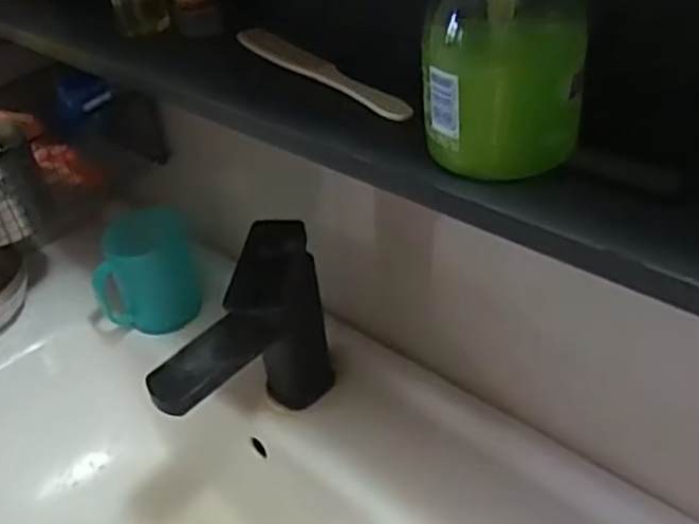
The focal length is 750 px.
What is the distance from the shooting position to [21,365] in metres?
0.710

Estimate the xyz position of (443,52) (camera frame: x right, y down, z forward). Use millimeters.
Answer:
(42, -93, 334)

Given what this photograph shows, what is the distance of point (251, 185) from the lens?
2.506 ft

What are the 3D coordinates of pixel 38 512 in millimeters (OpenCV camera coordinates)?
(-297, 240, 699)

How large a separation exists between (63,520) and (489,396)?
42.8 cm

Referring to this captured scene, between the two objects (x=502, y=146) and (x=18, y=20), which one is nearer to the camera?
(x=502, y=146)

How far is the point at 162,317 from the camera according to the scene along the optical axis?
0.740 m

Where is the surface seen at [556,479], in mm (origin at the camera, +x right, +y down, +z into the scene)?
(150, 158, 549)

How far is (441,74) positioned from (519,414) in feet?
1.084

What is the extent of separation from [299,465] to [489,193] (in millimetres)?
349

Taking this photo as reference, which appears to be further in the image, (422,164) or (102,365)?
(102,365)

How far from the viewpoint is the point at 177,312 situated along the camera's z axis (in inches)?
29.01

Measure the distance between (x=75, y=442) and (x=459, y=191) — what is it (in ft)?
1.758

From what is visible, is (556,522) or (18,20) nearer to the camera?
(556,522)

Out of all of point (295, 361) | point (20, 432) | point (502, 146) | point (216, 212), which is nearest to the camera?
point (502, 146)

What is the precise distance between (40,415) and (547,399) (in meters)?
0.473

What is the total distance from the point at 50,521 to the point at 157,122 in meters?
0.410

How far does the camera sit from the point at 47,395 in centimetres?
71.7

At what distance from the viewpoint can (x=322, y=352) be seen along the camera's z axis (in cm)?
63.1

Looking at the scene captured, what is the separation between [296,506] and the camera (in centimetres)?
62.7

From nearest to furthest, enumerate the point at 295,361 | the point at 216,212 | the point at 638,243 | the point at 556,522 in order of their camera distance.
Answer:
the point at 638,243 < the point at 556,522 < the point at 295,361 < the point at 216,212

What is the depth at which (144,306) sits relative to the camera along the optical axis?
73.3cm

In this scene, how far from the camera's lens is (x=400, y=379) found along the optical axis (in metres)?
0.638
